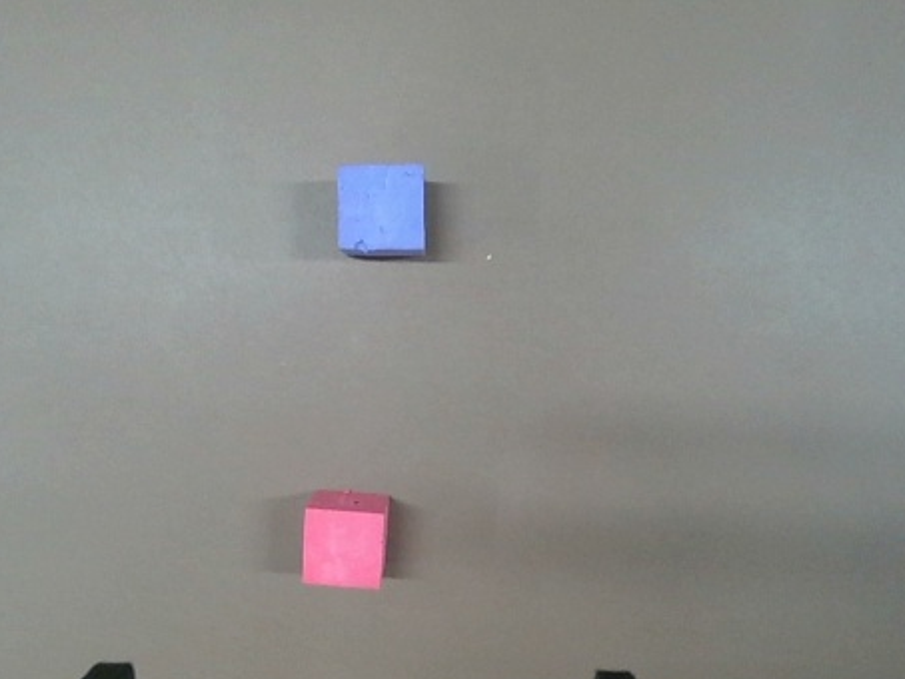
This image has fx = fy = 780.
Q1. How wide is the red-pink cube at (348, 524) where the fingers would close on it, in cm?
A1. 6 centimeters wide.

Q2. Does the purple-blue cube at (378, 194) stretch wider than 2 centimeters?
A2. Yes

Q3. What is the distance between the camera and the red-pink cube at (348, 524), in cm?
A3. I'd say 58 centimeters.

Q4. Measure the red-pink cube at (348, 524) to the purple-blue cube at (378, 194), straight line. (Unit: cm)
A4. ~24 centimeters

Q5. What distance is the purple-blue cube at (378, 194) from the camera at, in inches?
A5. Looks like 21 inches.

